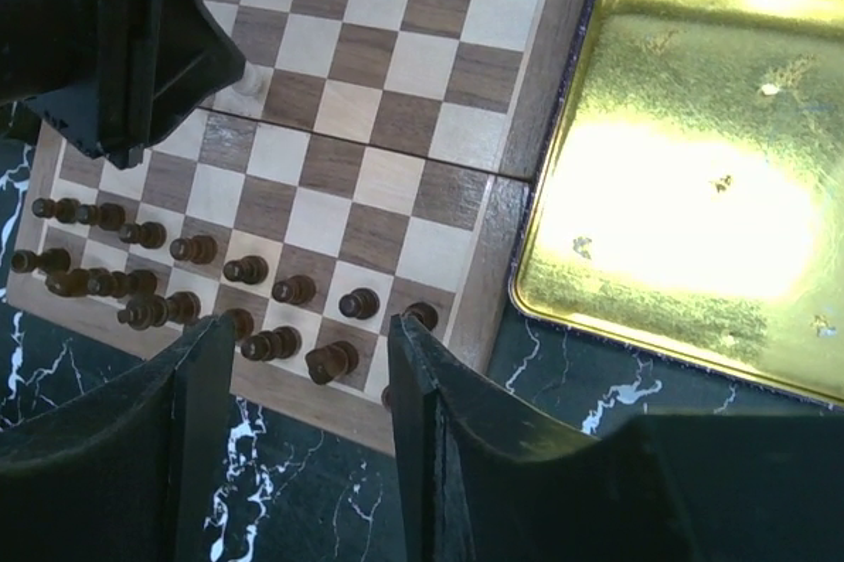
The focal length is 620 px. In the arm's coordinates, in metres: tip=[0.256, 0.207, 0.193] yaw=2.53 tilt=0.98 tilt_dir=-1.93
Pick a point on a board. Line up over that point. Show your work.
Board: at (339, 176)
Going straight down, the gripper lands at: (440, 311)
Offset right in the image ≈ -0.045 m
Offset up in the image ≈ 0.068 m
Image right, in the arm's axes = (cos(yaw), sin(yaw)) = (cos(2.53), sin(2.53)) = (-0.819, 0.574)
Image up, in the arm's axes = (-sin(yaw), cos(yaw)) = (-0.574, -0.819)
Move = offset right × image right + offset up × image up = -0.045 × (-0.819, 0.574) + 0.068 × (-0.574, -0.819) = (-0.002, -0.082) m
New position = tip + move = (0.256, 0.207) + (-0.002, -0.082) = (0.254, 0.125) m
Distance to move = √((-0.002)² + (-0.082)²) = 0.082 m
Lined up already (within 0.02 m)? 0.082 ≥ 0.02, so no
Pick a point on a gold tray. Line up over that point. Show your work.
Gold tray: at (727, 249)
Going straight down, the gripper lands at: (440, 311)
Offset right in the image ≈ 0.129 m
Offset up in the image ≈ 0.027 m
Image right, in the arm's axes = (cos(yaw), sin(yaw)) = (cos(2.53), sin(2.53)) = (-0.819, 0.574)
Image up, in the arm's axes = (-sin(yaw), cos(yaw)) = (-0.574, -0.819)
Move = offset right × image right + offset up × image up = 0.129 × (-0.819, 0.574) + 0.027 × (-0.574, -0.819) = (-0.121, 0.052) m
New position = tip + move = (0.256, 0.207) + (-0.121, 0.052) = (0.135, 0.259) m
Distance to move = √((-0.121)² + 0.052²) = 0.132 m
Lined up already (within 0.02 m)? 0.132 ≥ 0.02, so no
